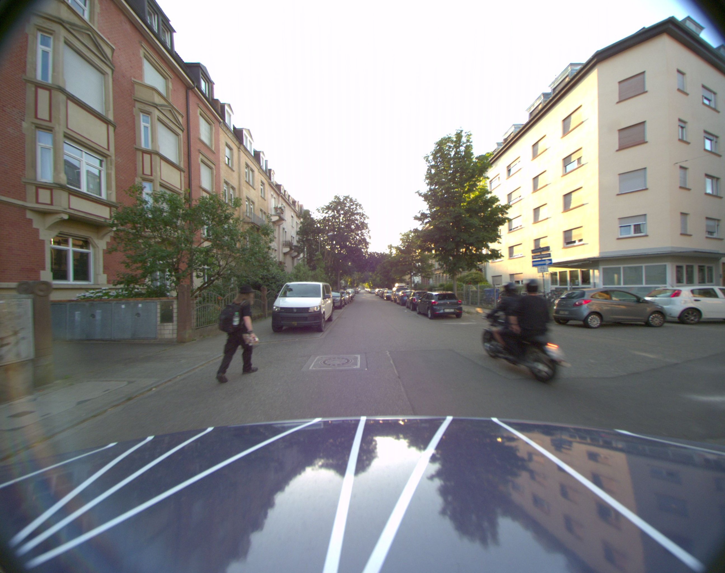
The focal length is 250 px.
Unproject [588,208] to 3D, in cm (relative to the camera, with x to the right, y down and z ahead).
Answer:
(1540, -556, 1749)

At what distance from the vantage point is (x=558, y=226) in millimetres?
20183

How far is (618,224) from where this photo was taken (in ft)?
52.8

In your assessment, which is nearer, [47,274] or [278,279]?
[47,274]

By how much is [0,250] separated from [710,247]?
1373 inches

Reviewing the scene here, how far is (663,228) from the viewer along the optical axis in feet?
48.5

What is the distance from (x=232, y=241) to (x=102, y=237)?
6685mm

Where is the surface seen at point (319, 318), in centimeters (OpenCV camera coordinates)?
(-162, 107, 930)

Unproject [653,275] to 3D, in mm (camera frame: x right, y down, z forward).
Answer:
(17173, -836, 15109)

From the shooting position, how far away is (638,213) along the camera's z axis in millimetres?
15433

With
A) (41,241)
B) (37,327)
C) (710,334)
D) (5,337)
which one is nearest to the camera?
(5,337)

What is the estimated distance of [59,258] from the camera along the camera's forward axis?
12.1 meters

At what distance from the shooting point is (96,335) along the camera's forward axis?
7517mm

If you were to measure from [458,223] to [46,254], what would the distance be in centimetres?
1753

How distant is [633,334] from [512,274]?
62.8ft

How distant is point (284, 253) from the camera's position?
36714mm

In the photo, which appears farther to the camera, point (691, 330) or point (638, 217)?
point (638, 217)

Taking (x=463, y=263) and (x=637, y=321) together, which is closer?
(x=637, y=321)

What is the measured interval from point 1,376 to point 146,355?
11.0 ft

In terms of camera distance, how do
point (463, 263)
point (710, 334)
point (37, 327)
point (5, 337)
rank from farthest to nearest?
1. point (463, 263)
2. point (710, 334)
3. point (37, 327)
4. point (5, 337)

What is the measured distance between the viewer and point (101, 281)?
1113 cm

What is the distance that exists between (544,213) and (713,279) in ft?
35.1

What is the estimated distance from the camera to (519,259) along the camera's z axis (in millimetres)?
25283
